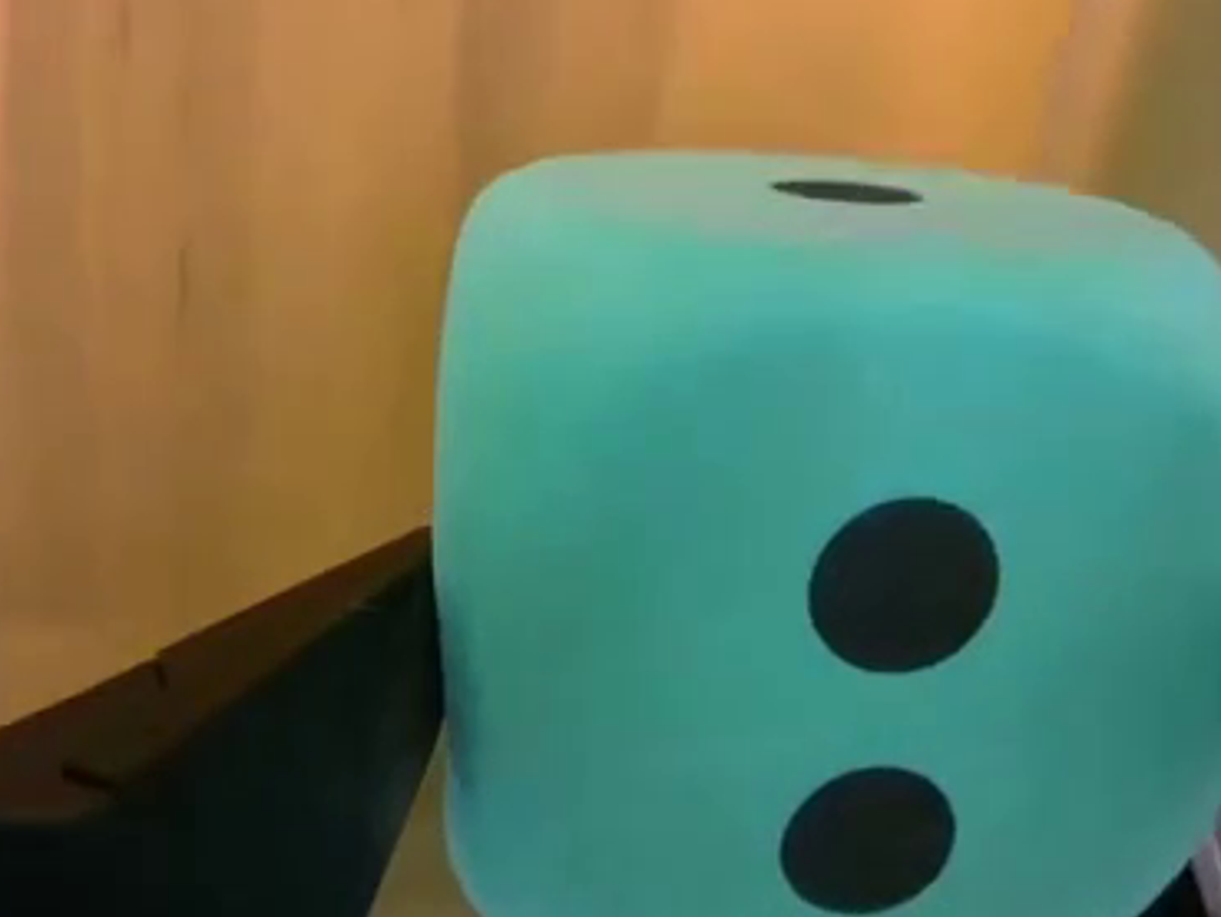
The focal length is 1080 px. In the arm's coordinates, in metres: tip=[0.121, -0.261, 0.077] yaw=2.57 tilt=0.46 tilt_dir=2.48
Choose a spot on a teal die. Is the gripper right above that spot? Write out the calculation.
Teal die: at (835, 551)
Where the gripper would land: (859, 564)
Offset right in the picture ≈ -0.012 m
Offset up in the picture ≈ 0.013 m
Picture right, in the arm's axes = (cos(yaw), sin(yaw)) = (cos(2.57), sin(2.57)) = (-0.841, 0.541)
Picture up, in the arm's axes = (-sin(yaw), cos(yaw)) = (-0.541, -0.841)
Move = offset right × picture right + offset up × picture up = -0.012 × (-0.841, 0.541) + 0.013 × (-0.541, -0.841) = (0.003, -0.017) m
Target = tip + move = (0.121, -0.261) + (0.003, -0.017) = (0.124, -0.278) m
Distance to move = √(0.003² + (-0.017)²) = 0.017 m
Lined up (within 0.02 m)? 0.017 < 0.02, so yes
